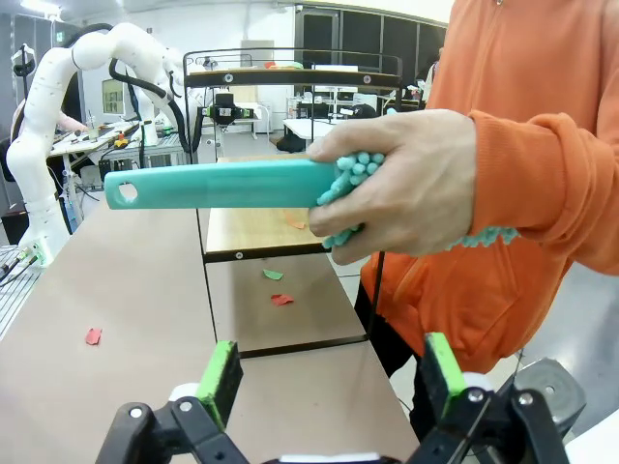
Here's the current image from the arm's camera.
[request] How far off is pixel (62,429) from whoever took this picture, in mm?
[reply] Approx. 294 millimetres
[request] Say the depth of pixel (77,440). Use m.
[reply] Approx. 0.288 metres
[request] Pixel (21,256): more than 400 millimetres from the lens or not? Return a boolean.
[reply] True
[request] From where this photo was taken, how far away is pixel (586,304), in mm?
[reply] Approx. 1599 millimetres
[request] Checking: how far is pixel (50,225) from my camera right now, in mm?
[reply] Approx. 821 millimetres
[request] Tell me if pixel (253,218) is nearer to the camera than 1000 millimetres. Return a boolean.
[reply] True
